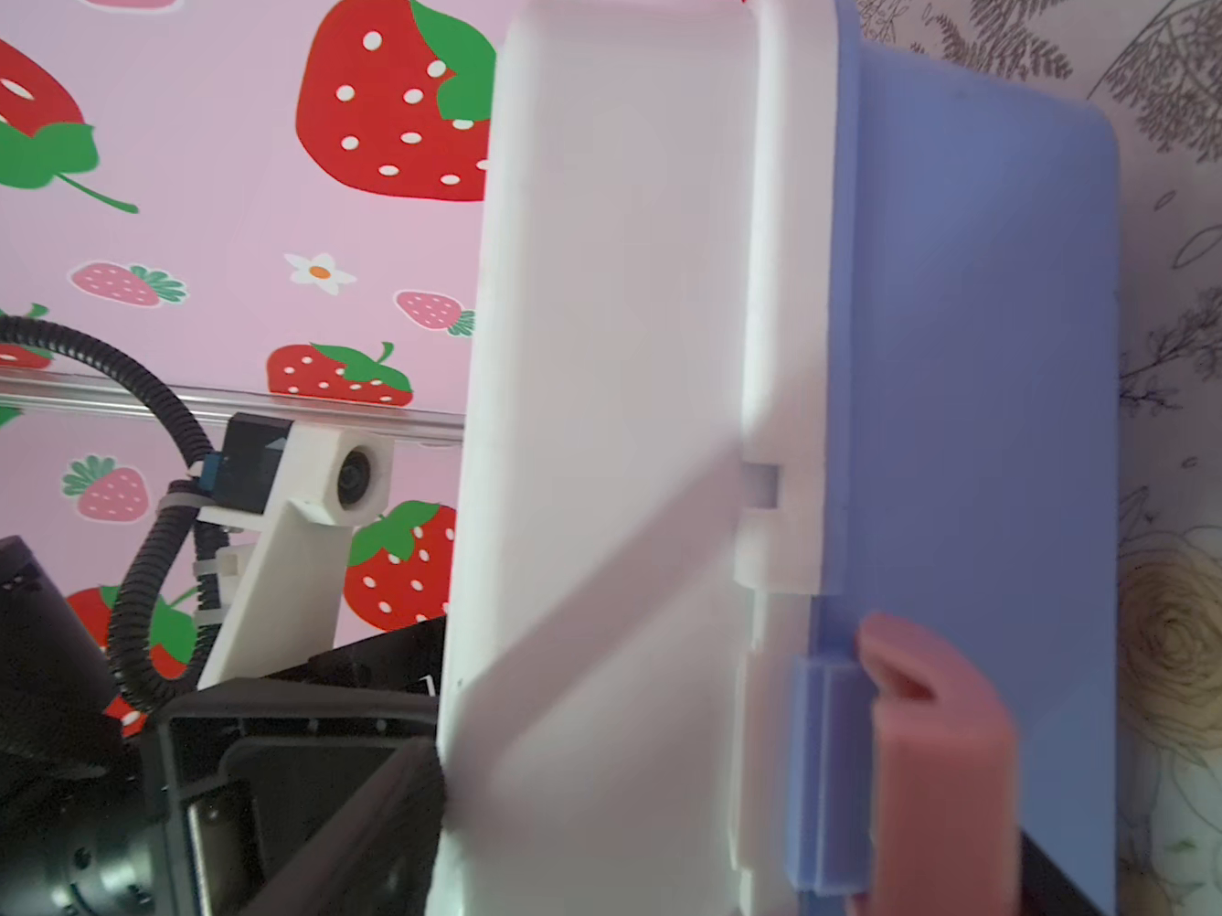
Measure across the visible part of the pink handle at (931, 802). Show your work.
Real size ~ 1.4 cm
Opposite edges: (873, 801), (1015, 804)
Apparent size = sqrt((1015 - 873)**2 + (804 - 801)**2) = 142 px
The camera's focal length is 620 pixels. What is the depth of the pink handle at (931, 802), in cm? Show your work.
Depth = focal length * real size / apparent size = 620 * 1.4 / 142 = 6.1 cm
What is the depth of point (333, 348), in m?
0.71
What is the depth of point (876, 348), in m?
0.10
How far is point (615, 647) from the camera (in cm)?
9.1
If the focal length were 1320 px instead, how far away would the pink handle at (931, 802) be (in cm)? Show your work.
Depth = focal length * real size / apparent size = 1320 * 1.4 / 142 = 13.0 cm
